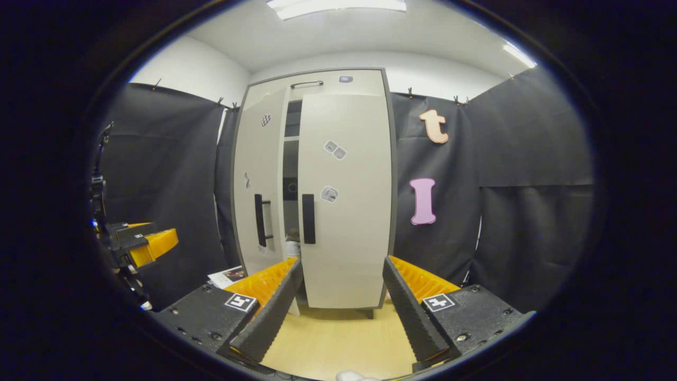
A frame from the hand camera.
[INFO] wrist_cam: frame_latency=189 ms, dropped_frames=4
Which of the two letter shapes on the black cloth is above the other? The orange letter t is above the pink letter.
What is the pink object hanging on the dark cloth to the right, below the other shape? It is a pink letter, shaped like a capital I.
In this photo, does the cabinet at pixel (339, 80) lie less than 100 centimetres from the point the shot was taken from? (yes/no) Yes
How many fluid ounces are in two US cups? 16 fluid ounces
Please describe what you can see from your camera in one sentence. Through a round fisheye view, I see a tall pale cabinet with dark handles and a door slightly open, black cloth hung on both sides, two letter shapes on the right, and gripper fingers with orange parts in front.
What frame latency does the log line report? The log line reports a frame latency of 189 ms.
